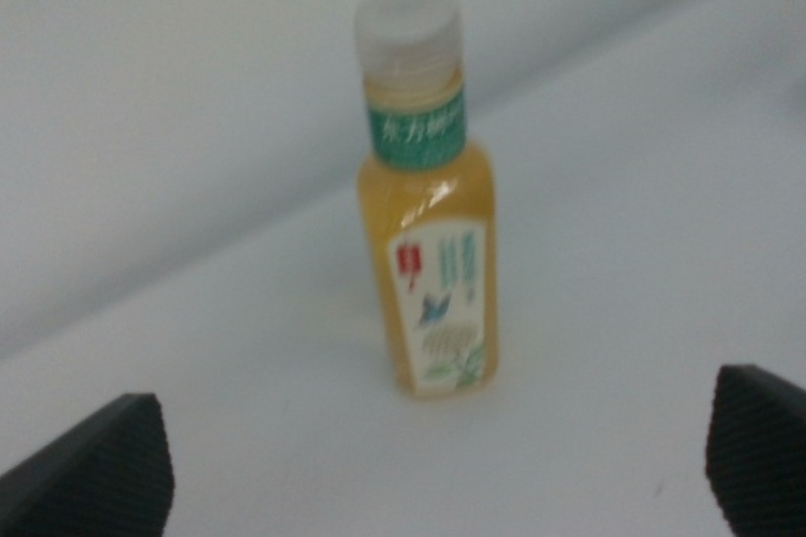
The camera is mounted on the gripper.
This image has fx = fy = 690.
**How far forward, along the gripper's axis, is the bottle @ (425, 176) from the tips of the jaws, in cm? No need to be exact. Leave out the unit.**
18

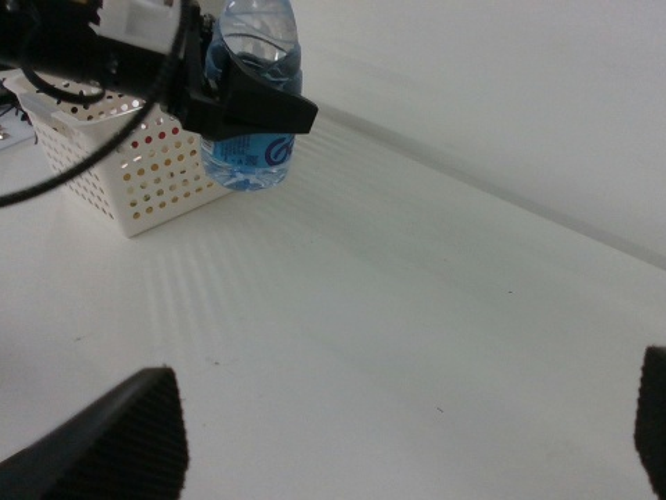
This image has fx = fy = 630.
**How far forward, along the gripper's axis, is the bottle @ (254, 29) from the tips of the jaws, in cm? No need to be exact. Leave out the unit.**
28

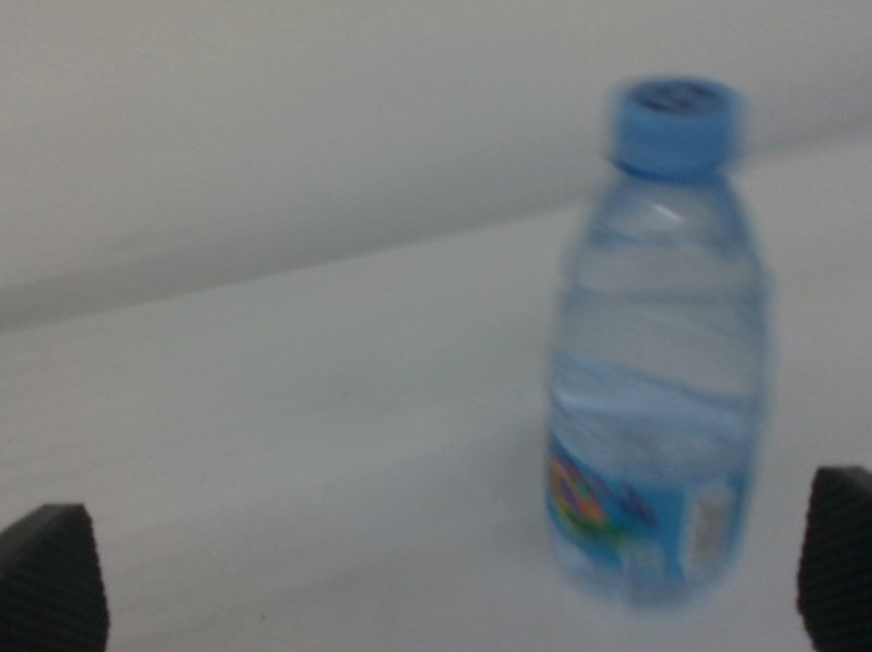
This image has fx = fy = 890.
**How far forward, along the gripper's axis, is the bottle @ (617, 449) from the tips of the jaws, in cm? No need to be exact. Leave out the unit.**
13

